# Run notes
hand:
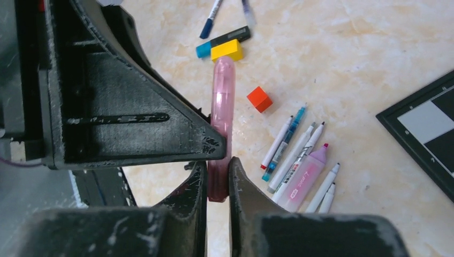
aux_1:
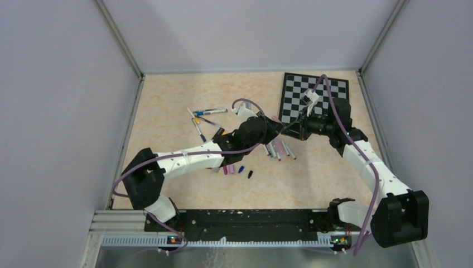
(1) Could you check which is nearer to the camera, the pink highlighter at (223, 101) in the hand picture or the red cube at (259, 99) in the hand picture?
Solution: the pink highlighter
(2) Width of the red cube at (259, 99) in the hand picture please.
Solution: 1.4in
